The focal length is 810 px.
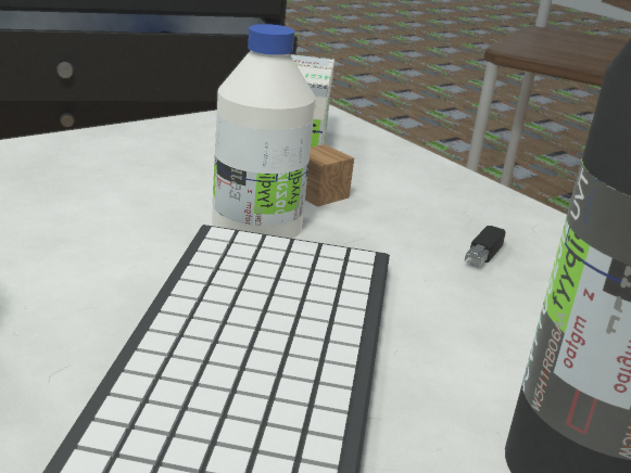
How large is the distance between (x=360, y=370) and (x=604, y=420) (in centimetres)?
12.6

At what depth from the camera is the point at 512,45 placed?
1941 mm

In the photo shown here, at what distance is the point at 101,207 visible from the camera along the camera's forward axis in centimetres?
59.1

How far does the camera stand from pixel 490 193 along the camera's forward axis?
690mm

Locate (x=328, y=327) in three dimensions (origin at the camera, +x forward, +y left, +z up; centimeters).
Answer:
(45.2, -0.7, -5.1)

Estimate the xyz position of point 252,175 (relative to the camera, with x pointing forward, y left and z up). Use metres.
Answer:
(0.540, 0.042, 0.041)

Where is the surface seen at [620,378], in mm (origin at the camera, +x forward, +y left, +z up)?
(325, -120, -56)

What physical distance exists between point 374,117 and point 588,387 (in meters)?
2.558

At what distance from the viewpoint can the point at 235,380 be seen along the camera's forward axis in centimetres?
39.8

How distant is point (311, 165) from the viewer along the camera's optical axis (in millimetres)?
625

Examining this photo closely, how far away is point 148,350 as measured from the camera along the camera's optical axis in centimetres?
41.0

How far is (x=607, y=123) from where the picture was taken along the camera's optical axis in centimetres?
30.7

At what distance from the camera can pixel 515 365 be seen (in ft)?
1.522

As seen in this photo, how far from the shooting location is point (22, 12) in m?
1.581
